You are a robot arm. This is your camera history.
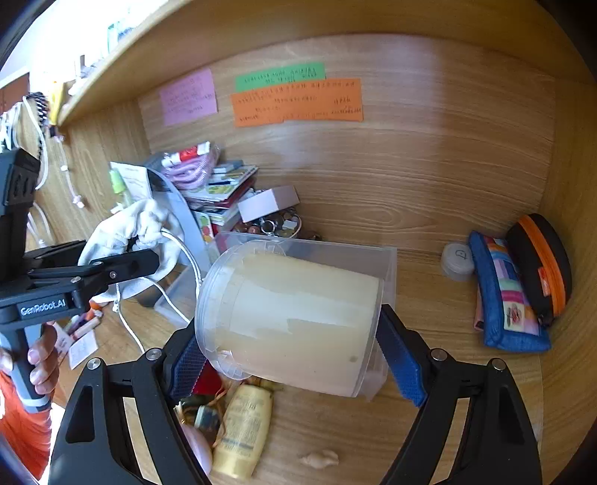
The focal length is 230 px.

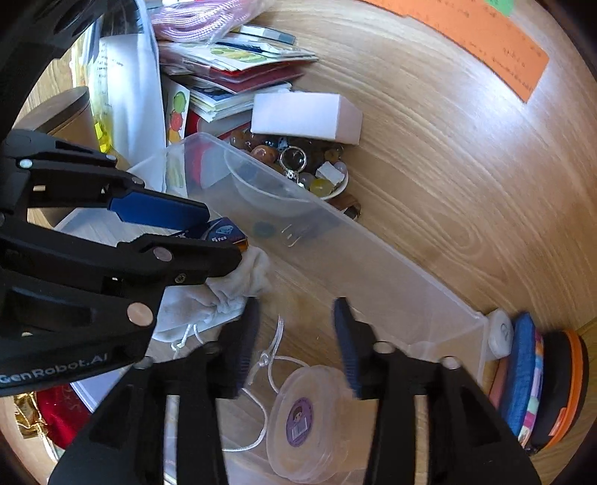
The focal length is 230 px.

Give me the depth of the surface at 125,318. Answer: 4.2 cm
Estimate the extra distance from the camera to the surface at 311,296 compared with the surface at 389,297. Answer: 2.9 cm
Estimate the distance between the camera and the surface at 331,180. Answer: 17.9 cm
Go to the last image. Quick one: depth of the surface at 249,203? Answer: 17.8 cm
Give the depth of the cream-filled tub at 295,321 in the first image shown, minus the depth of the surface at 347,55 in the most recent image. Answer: -7.2 cm
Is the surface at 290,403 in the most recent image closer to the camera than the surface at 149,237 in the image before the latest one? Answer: yes
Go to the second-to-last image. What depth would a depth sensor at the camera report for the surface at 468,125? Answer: 21.1 cm
